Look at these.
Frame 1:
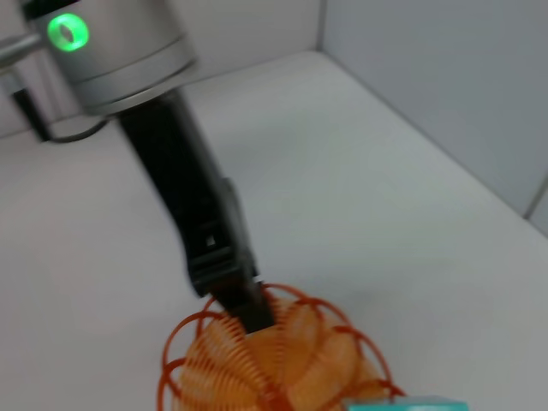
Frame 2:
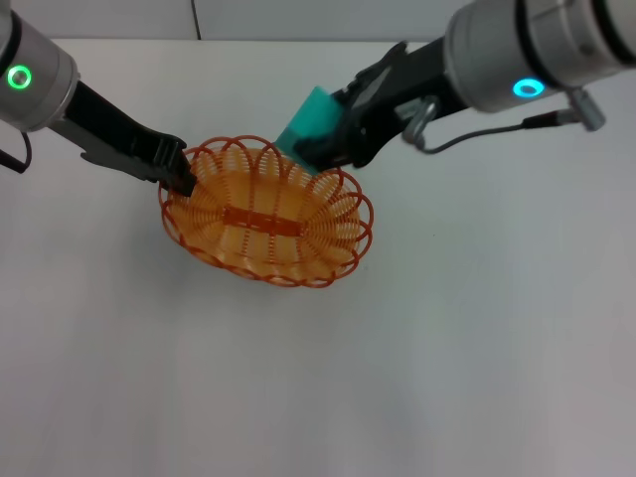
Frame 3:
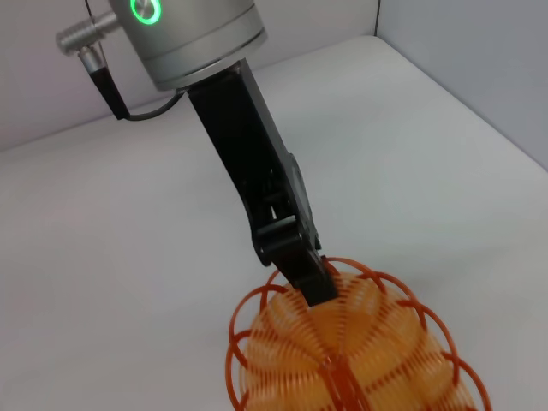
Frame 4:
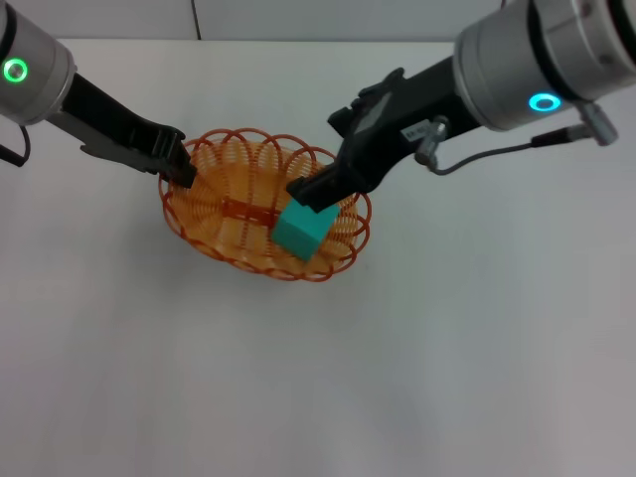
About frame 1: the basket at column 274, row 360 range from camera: 0.315 m
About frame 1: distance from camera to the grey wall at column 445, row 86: 0.594 m
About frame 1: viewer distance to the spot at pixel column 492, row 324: 0.465 m
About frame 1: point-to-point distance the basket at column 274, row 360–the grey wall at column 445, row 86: 0.407 m
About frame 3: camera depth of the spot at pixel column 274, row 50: 0.783 m
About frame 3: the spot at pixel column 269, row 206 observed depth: 0.259 m
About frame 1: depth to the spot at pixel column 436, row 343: 0.454 m
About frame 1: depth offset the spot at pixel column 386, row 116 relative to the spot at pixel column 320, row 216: 0.115 m
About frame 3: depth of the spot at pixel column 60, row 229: 0.588 m
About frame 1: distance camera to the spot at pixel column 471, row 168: 0.593 m
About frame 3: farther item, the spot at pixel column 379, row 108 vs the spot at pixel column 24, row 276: The spot at pixel column 379, row 108
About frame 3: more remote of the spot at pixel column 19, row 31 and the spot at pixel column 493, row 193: The spot at pixel column 19, row 31
